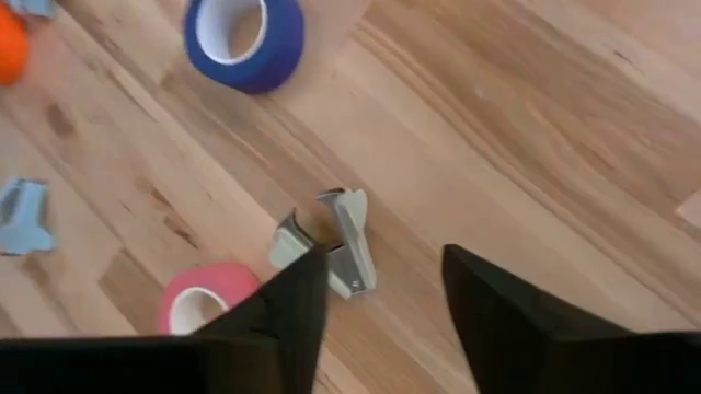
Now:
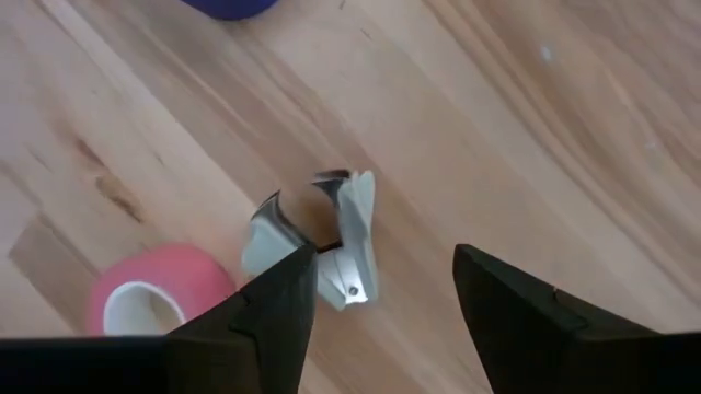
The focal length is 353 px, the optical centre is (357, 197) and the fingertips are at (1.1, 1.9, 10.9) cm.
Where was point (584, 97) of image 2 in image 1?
[512, 121]
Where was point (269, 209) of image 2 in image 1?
[288, 221]
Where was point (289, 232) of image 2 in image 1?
[303, 236]
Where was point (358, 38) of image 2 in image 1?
[347, 97]
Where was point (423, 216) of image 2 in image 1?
[404, 220]
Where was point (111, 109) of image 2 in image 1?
[176, 165]
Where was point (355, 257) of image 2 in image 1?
[353, 254]
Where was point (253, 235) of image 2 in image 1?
[278, 240]
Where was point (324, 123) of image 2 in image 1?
[327, 158]
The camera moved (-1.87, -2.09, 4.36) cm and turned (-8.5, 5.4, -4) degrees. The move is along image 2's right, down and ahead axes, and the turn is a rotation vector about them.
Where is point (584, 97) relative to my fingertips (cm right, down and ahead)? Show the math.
Same point in image 1: (512, 121)
Lens distortion: small
Without the rotation = (512, 121) rotated by (8.5, -5.4, 4) degrees = (486, 78)
Shift in x = 486 - 584 = -98 px
Pixels from centre = 486 - 357 = 129 px
Depth = (focal length * move right - pixels from centre * move ahead) / shift = (353 * (-1.87) - 129 * 4.36) / (-98) = (-660.11 - 562.44) / (-98) = -1222.55 / (-98) = 12.5 cm
Right of the camera = (x - centre x) * depth / focal length = (584 - 357) * 12.5 / 353 = 8.0 cm
Down from the camera = (y - centre y) * depth / focal length = (97 - 197) * 12.5 / 353 = -3.5 cm
From the fingertips = (right, down, depth) - fingertips = (8.0, -3.5, 12.5) - (1.1, 1.9, 10.9) = (6.9, -5.4, 1.6) cm
Is that point where the fingertips would close? no
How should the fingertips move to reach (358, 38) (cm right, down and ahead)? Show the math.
Same point in image 1: (347, 97)
Lens distortion: small
Without the rotation = (347, 97) rotated by (8.5, -5.4, 4) degrees = (321, 35)
Shift in x = 321 - 358 = -37 px
Pixels from centre = 321 - 357 = -36 px
Depth = (focal length * move right - pixels from centre * move ahead) / shift = (353 * (-1.87) - (-36) * 4.36) / (-37) = (-660.11 - (-156.96)) / (-37) = -503.15 / (-37) = 13.6 cm
Right of the camera = (x - centre x) * depth / focal length = (358 - 357) * 13.6 / 353 = 0.0 cm
Down from the camera = (y - centre y) * depth / focal length = (38 - 197) * 13.6 / 353 = -6.1 cm
From the fingertips = (right, down, depth) - fingertips = (0.0, -6.1, 13.6) - (1.1, 1.9, 10.9) = (-1.1, -8.0, 2.7) cm
Is that point where the fingertips would close? no
